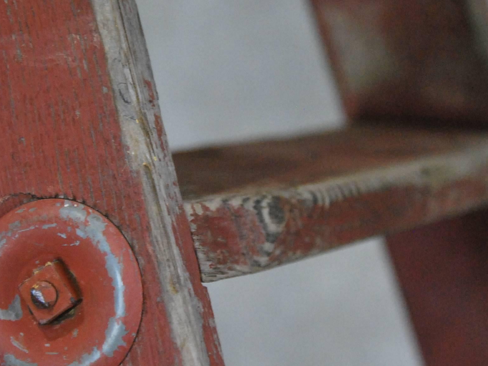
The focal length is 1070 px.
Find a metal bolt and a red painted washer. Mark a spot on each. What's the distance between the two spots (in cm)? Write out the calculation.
Metal bolt: at (50, 292), depth ~ 21.8 cm
Red painted washer: at (70, 334), depth ~ 21.8 cm
Offset across the image ~ 1.0 cm
Depth offset = 21.8 - 21.8 = 0.0 cm
Total distance = sqrt(offset across the image**2 + depth offset**2) = sqrt(1.0**2 + 0.0**2) = 1.0 cm
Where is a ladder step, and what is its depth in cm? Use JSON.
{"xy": [337, 191], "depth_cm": 26.9}
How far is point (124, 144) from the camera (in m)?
0.22
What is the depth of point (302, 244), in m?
0.25
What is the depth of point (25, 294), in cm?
21.9
